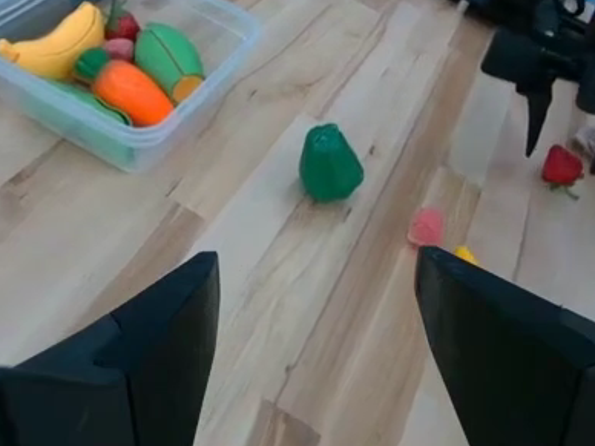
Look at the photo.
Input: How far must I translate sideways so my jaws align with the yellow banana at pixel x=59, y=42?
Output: Left 175 mm
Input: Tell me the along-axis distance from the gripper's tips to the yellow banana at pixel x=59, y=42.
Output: 301 mm
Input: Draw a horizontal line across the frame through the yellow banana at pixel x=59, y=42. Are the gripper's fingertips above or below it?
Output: Below
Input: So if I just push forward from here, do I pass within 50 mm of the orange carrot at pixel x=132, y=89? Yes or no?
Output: No
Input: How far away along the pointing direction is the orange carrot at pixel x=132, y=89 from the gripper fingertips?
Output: 277 mm
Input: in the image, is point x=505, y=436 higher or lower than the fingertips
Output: Lower
